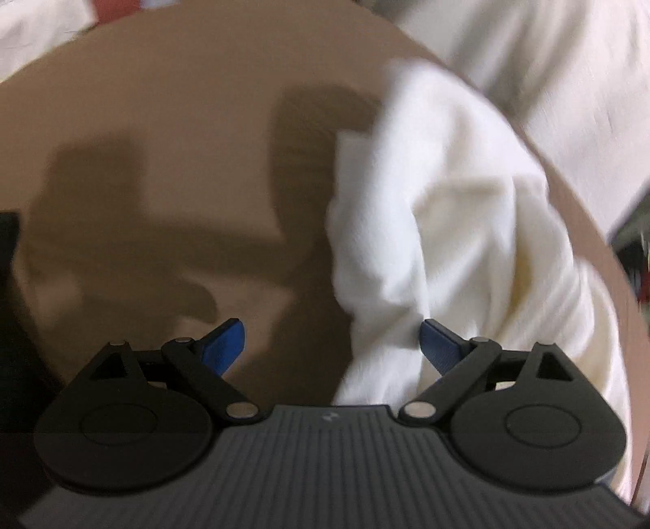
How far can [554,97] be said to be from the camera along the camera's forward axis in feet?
1.450

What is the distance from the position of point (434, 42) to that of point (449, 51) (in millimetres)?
46

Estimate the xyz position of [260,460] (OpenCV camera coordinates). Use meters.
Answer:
(-0.014, 0.036, 0.048)

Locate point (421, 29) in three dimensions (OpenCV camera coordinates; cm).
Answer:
(22.5, -59.5, 56.2)

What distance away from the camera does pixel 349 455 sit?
0.050 meters

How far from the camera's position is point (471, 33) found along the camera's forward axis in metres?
0.508

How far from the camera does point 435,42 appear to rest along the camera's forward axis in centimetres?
57.1

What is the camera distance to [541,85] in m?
0.451

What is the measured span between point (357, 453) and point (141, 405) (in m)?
0.049

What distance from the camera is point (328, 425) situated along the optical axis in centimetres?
5.8

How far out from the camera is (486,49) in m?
0.504

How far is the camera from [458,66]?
580mm

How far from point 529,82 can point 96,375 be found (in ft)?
2.582

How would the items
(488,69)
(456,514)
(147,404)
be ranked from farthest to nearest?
(488,69)
(147,404)
(456,514)

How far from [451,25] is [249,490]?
0.849m

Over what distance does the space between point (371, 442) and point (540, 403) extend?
4.1 cm

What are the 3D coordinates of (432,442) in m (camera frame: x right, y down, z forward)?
(0.020, 0.034, 0.051)

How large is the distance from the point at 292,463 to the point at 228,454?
0.013m

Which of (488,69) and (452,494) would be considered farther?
(488,69)

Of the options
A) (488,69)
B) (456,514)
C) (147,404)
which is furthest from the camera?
(488,69)

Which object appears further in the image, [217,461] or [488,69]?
[488,69]

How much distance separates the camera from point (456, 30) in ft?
1.716
